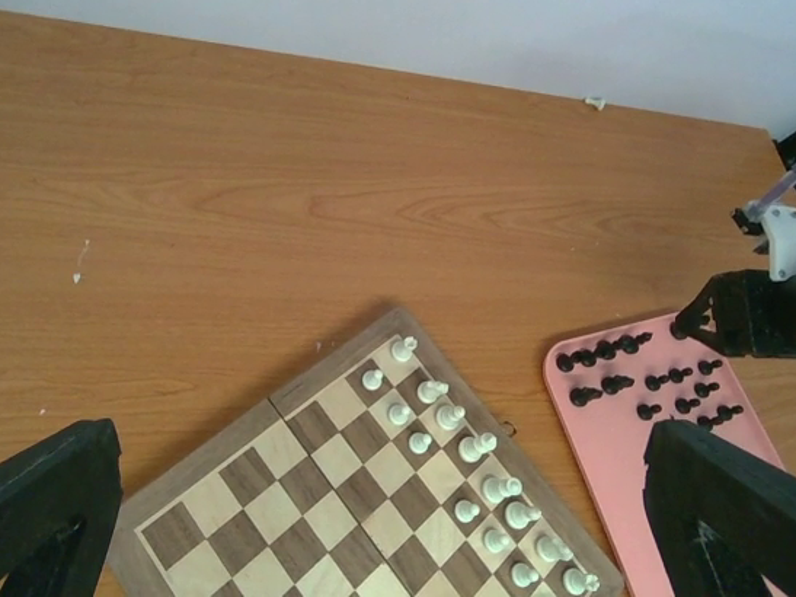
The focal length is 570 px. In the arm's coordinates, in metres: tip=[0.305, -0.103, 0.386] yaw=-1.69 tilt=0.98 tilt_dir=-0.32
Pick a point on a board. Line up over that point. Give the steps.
Board: at (307, 498)
Going straight down, the gripper lands at: (238, 541)
Offset right in the picture ≈ 0.047 m
Offset up in the picture ≈ 0.030 m
Picture right, in the arm's axes = (cos(yaw), sin(yaw)) = (cos(-1.69), sin(-1.69)) = (-0.119, -0.993)
Picture up, in the arm's axes = (-sin(yaw), cos(yaw)) = (0.993, -0.119)
Move = offset right * picture right + offset up * picture up = 0.047 * (-0.119, -0.993) + 0.030 * (0.993, -0.119) = (0.024, -0.050) m
New position = tip + move = (0.305, -0.103) + (0.024, -0.050) = (0.329, -0.153) m
Distance to move = sqrt(0.024^2 + (-0.050)^2) = 0.055 m
Lined up to begin with (within 0.02 m)? 0.055 >= 0.02, so no
